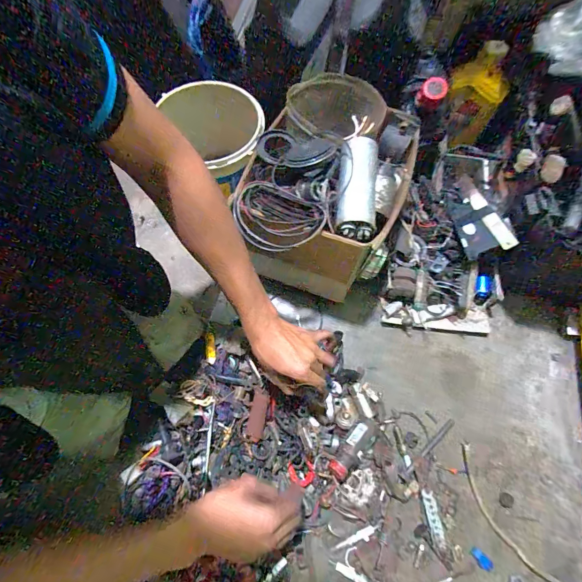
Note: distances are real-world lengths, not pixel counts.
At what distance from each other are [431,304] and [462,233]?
134mm

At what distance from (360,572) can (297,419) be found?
220mm

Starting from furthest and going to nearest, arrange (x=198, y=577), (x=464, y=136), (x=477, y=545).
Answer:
(x=464, y=136)
(x=477, y=545)
(x=198, y=577)

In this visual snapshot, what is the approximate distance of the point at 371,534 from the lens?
0.47 metres

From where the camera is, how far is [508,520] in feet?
1.66

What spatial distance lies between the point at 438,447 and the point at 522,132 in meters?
0.52

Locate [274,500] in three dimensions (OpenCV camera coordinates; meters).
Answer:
(-0.019, 0.237, 0.362)

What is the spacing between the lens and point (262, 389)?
1.727 ft

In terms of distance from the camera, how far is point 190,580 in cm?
42.4

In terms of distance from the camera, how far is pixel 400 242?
576 millimetres

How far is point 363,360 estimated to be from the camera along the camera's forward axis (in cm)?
57.5

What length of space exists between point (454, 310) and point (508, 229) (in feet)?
0.50

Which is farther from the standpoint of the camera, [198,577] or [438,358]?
[438,358]

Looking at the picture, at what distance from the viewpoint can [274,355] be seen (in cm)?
41.5

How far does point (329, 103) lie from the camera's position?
535mm

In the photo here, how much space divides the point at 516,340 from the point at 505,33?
488 millimetres

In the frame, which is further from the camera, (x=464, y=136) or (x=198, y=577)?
(x=464, y=136)

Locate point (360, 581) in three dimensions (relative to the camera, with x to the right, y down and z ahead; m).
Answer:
(0.097, 0.411, 0.458)

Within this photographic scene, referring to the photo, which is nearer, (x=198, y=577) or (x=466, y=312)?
(x=198, y=577)

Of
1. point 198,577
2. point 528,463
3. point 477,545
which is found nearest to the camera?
point 198,577

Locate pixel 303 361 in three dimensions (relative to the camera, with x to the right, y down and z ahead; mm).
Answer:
(16, 92, 420)

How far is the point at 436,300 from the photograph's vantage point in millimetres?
582

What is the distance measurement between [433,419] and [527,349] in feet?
0.71
